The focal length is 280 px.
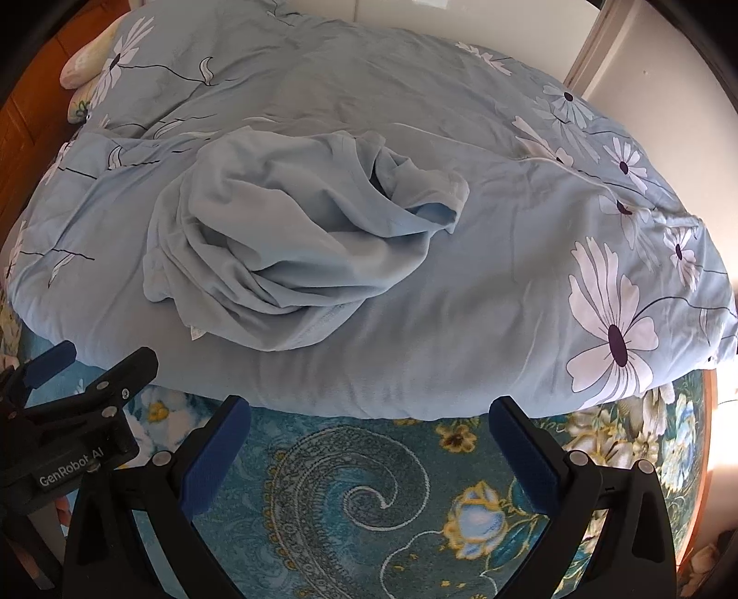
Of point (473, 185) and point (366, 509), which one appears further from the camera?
point (473, 185)

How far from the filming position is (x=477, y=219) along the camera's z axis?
273 millimetres

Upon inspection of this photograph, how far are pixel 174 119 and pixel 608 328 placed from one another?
732mm

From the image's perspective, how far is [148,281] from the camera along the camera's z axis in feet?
0.685

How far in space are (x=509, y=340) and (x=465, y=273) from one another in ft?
0.236

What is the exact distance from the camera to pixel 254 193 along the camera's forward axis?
0.201 m

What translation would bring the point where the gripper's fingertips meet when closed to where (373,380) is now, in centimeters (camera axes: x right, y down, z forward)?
(0.4, 1.4, 8.4)

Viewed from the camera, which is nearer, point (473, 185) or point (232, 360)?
point (232, 360)

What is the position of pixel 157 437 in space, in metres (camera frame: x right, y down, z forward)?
(-0.214, 0.125, 0.212)

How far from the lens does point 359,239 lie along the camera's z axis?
212 millimetres

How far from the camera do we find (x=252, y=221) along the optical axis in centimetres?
19.4

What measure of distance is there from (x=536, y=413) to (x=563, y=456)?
0.202m

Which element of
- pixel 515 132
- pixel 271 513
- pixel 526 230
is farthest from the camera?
pixel 515 132

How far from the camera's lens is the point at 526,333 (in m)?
0.223

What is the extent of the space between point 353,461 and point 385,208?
21.9 centimetres

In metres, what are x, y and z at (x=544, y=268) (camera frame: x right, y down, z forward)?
(0.176, -0.047, 0.239)

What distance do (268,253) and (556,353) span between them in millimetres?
263

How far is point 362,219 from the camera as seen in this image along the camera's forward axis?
21.4 cm

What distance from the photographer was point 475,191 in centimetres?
28.9

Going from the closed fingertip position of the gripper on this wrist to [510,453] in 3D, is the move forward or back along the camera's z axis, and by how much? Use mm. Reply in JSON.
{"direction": "back", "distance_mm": 42}

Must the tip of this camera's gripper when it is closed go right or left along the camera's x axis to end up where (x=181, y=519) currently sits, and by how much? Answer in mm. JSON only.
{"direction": "left", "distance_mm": 44}

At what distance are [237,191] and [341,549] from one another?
1.086 feet

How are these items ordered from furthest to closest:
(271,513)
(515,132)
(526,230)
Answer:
1. (515,132)
2. (526,230)
3. (271,513)

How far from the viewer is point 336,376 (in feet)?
0.697

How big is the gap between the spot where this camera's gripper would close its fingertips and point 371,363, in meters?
0.086

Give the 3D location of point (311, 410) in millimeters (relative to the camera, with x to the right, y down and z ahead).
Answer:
(-45, 77, 216)

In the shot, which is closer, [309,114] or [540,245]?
[540,245]
